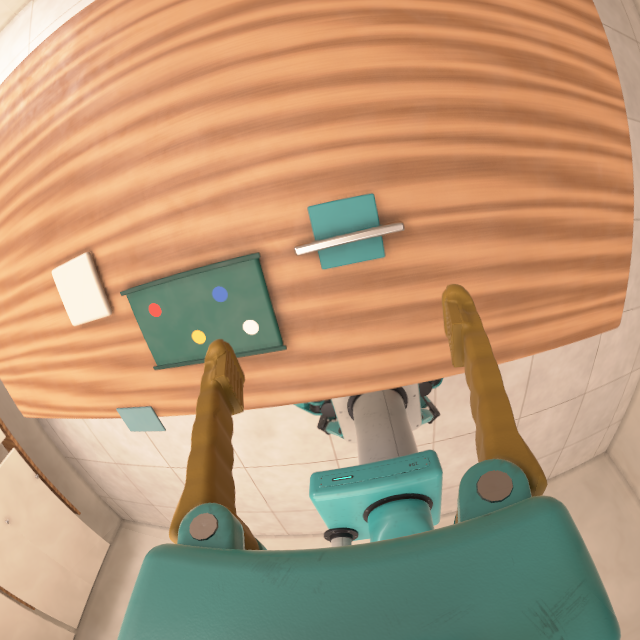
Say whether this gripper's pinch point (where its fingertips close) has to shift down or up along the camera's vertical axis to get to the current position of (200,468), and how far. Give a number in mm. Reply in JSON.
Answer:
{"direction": "down", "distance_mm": 42}

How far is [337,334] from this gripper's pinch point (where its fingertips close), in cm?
28.5

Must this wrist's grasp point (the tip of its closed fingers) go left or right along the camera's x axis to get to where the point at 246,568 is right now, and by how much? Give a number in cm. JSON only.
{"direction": "left", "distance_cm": 2.5}

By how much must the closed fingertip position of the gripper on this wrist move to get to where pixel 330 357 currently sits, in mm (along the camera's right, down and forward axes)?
(6, 50, 302)

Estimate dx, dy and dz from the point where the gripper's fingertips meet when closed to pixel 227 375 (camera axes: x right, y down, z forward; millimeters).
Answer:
(-57, 18, -30)

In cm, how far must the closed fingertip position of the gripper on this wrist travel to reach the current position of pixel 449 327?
6.5

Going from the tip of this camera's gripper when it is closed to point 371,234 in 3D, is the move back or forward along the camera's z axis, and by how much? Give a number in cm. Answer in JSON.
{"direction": "forward", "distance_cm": 20.0}

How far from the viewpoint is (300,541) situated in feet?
6.950

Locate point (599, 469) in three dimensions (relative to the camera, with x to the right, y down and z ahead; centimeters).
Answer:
(264.8, 141.6, 174.6)

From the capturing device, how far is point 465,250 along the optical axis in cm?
40.0

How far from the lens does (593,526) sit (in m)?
1.334

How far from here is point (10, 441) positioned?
1229 mm

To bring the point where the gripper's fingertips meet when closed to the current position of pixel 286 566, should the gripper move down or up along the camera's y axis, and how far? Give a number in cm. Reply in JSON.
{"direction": "down", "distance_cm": 3.8}

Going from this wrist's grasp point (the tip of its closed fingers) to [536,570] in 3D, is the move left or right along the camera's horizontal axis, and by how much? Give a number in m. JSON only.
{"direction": "right", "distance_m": 0.026}

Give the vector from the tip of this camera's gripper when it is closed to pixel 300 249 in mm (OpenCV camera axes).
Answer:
(-36, -101, 210)

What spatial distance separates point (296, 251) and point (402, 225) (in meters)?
0.142

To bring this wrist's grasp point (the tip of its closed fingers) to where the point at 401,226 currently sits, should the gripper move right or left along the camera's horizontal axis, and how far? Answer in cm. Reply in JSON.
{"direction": "right", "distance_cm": 9.5}

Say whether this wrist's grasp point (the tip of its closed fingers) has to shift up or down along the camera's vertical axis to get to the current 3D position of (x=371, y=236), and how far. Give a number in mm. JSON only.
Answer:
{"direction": "up", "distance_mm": 117}
